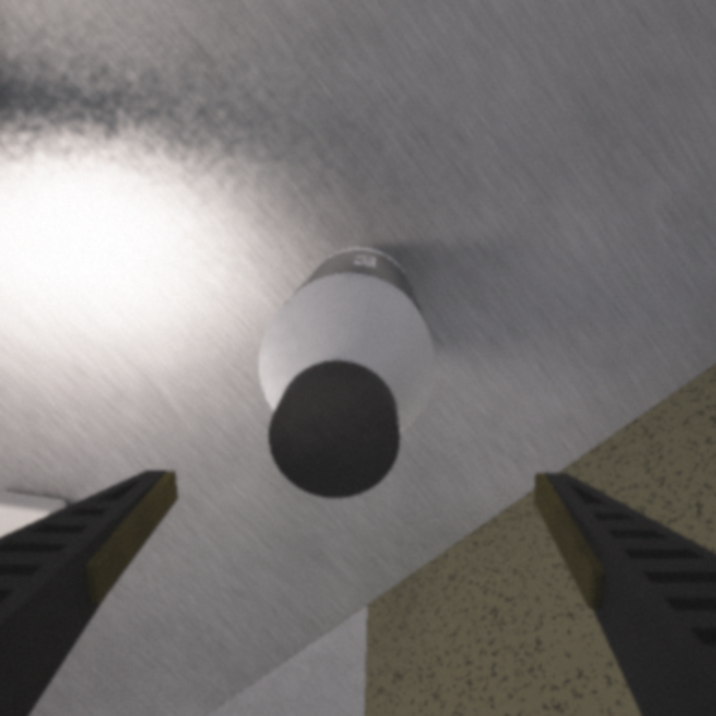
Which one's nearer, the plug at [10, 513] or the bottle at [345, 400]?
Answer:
The bottle
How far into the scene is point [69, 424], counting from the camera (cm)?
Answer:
32.1 centimetres
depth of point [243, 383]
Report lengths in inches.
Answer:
12.2 inches
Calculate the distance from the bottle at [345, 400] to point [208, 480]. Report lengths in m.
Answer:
0.233 metres
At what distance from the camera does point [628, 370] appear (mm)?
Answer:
299 millimetres
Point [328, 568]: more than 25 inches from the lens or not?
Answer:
Nope
